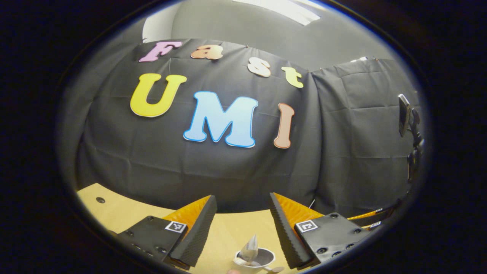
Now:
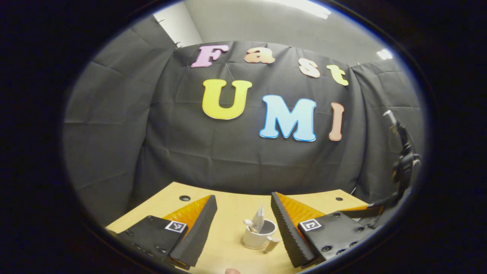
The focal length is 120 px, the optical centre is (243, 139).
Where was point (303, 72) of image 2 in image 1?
[250, 70]
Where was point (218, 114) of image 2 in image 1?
[143, 111]
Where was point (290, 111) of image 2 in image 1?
[224, 110]
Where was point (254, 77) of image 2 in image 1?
[192, 72]
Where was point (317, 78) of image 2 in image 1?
[266, 78]
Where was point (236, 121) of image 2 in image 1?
[161, 120]
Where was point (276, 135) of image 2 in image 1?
[204, 138]
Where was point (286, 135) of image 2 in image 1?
[216, 139]
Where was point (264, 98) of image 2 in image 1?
[195, 94]
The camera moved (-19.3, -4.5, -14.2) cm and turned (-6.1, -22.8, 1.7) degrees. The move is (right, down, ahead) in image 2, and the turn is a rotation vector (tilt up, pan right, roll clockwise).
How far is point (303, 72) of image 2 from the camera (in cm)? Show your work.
Match in image 1: (250, 70)
Lens distortion: too large to triangulate
Depth ≈ 83.9 cm
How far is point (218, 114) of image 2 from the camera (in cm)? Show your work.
Match in image 1: (143, 111)
Lens distortion: too large to triangulate
Depth ≈ 84.7 cm
